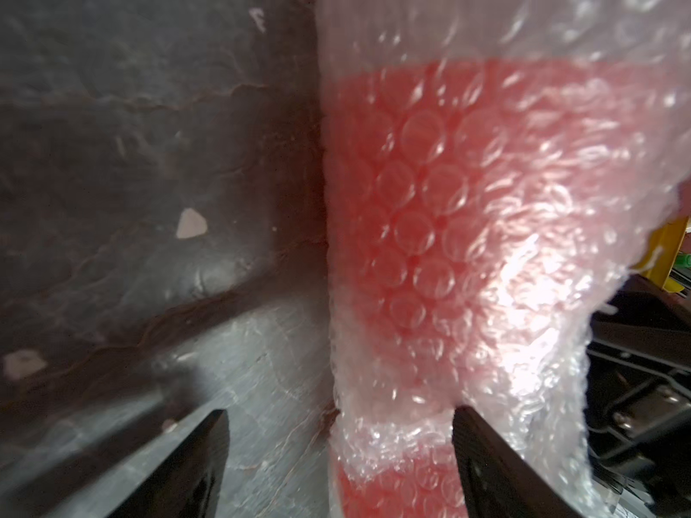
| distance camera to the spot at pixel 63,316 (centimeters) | 7.0 |
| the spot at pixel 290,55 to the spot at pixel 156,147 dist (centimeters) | 4.8 |
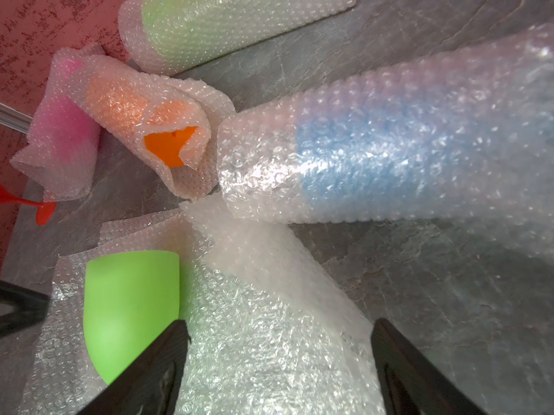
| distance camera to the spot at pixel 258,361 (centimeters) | 20.5 |
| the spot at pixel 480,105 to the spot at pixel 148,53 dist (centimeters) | 38.9 |
